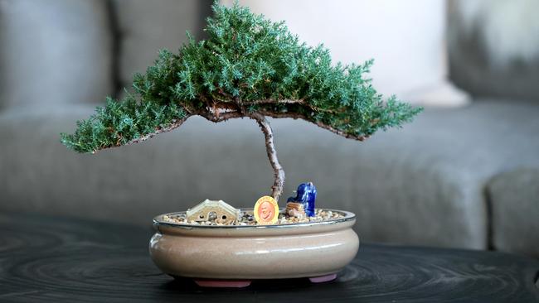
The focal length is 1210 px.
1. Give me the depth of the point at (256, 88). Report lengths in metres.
1.193 m from the camera.
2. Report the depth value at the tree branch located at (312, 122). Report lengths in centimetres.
I'd say 124.6 cm.
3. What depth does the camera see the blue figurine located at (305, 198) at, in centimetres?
About 123.3 cm.
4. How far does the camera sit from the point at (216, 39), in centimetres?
Depth: 119.9 cm.
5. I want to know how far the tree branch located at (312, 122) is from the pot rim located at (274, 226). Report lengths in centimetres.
About 13.9 cm.
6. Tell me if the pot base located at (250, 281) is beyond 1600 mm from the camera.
No.
